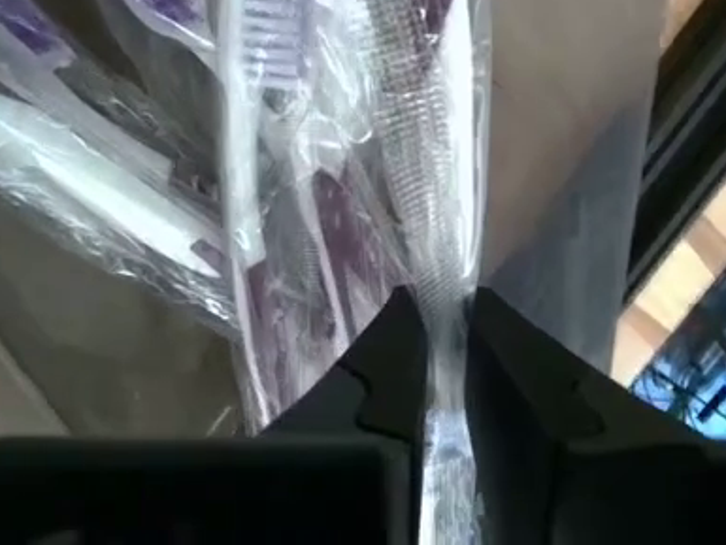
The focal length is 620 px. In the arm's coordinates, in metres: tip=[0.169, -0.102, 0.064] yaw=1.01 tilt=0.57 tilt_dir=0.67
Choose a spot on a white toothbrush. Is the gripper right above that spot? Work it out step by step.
White toothbrush: at (415, 131)
Where the gripper would land: (369, 236)
Gap right in the image ≈ 0.004 m
Gap up in the image ≈ 0.027 m
Image right, in the arm's axes = (cos(yaw), sin(yaw)) = (cos(1.01), sin(1.01)) = (0.532, 0.847)
Image up, in the arm's axes = (-sin(yaw), cos(yaw)) = (-0.847, 0.532)
Move = gap right × image right + gap up × image up = 0.004 × (0.532, 0.847) + 0.027 × (-0.847, 0.532) = (-0.021, 0.018) m
Target = tip + move = (0.169, -0.102) + (-0.021, 0.018) = (0.148, -0.084) m
Distance to move = √((-0.021)² + 0.018²) = 0.028 m
Lined up (within 0.02 m)? 0.028 ≥ 0.02, so no
